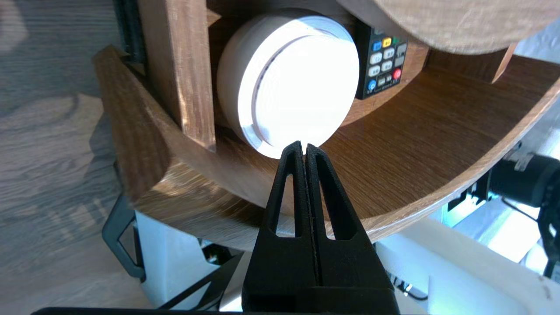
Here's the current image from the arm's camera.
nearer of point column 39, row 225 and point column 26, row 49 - point column 26, row 49
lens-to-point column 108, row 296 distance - 31 inches
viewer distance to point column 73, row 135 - 23 inches
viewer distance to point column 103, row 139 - 25 inches
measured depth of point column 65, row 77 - 22 inches
